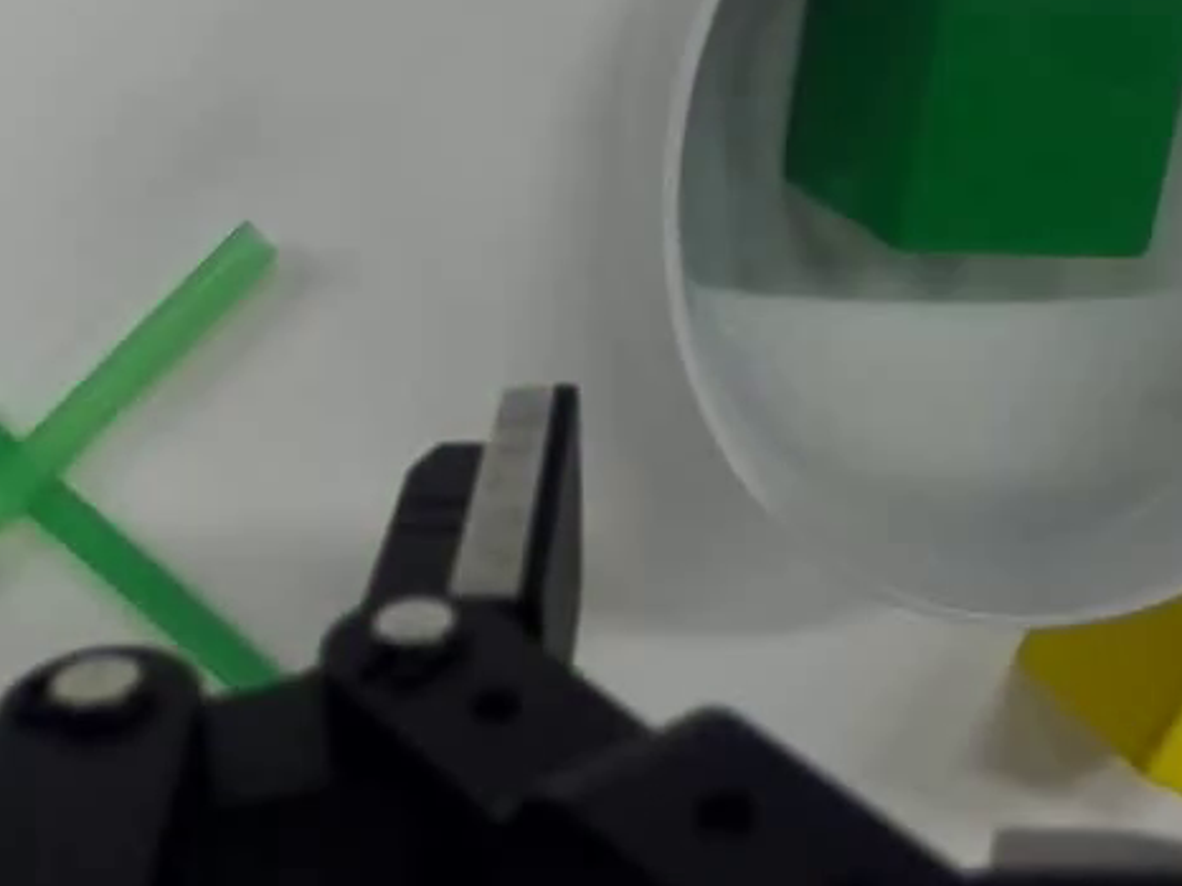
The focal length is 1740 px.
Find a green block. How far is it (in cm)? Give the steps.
Location: (1053, 102)
Edge pixels: (792, 69), (1179, 122)
Size in pixels = sqrt((1179 - 792)^2 + (122 - 69)^2) = 391 px
Actual size: about 6.9 cm
Distance = focal length * actual size / size in pixels = 1740 * 6.9 / 391 = 30.7 cm
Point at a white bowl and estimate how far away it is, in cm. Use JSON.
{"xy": [1041, 460], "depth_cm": 34.9}
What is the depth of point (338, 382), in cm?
31.7
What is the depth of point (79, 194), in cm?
29.2
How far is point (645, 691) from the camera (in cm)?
35.8
